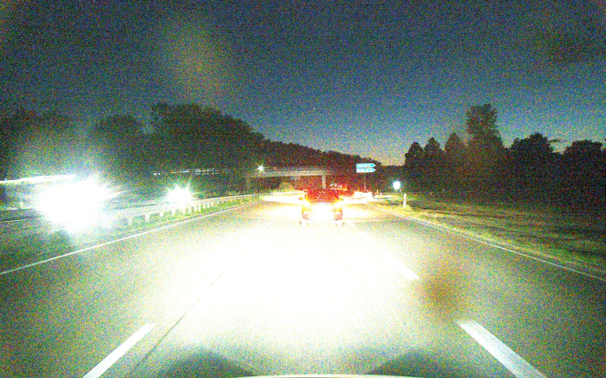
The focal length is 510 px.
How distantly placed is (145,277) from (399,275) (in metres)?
4.45

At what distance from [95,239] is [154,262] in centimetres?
434

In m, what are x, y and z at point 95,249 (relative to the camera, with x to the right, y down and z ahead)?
(-5.07, 1.46, 12.17)

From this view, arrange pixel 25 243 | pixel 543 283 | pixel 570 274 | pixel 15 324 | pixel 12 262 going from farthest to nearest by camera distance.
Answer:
pixel 25 243 → pixel 12 262 → pixel 570 274 → pixel 543 283 → pixel 15 324

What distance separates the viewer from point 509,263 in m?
10.7

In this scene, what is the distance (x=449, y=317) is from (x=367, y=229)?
13.1 meters

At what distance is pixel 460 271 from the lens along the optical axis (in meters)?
9.69

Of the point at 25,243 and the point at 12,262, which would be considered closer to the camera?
the point at 12,262

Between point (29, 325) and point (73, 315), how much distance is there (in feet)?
1.79

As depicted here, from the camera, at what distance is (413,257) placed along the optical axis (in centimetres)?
1156

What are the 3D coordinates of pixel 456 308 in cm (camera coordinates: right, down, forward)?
(196, 154, 670)

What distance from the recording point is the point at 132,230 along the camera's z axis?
17.2m

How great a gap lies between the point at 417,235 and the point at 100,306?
482 inches

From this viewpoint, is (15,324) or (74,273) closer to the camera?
(15,324)

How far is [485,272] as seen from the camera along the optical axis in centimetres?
957

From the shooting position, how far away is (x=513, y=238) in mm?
14412

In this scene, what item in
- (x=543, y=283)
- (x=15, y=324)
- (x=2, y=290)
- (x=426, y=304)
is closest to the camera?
(x=15, y=324)

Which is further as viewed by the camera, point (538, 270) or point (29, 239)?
point (29, 239)

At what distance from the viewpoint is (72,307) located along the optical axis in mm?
6461

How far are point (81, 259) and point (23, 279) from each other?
7.41 feet

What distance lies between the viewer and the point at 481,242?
49.2ft

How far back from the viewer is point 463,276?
912 centimetres

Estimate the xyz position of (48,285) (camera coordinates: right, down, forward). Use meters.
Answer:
(-3.98, 1.46, 7.83)
